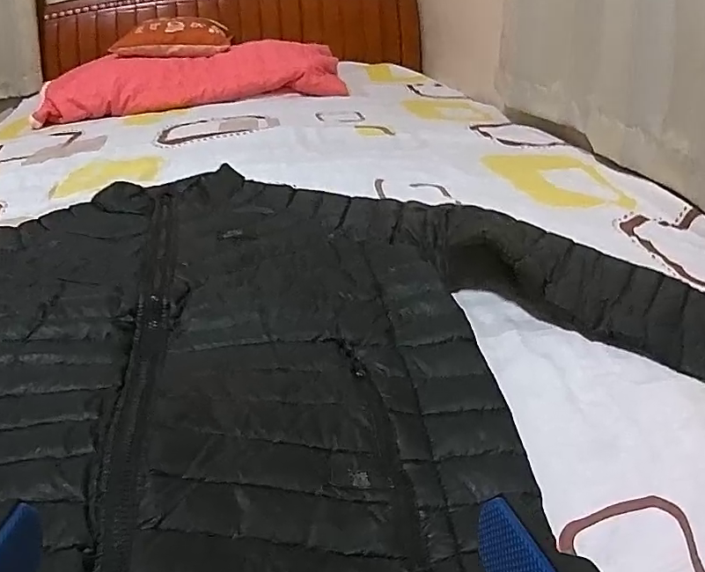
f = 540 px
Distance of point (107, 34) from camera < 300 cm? Yes
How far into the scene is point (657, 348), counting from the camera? Looks like 44.9 cm.
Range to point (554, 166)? About 90.4 cm from the camera.
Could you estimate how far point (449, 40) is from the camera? About 161.6 cm.
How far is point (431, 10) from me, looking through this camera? 170.6 cm or so.
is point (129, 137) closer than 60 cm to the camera No
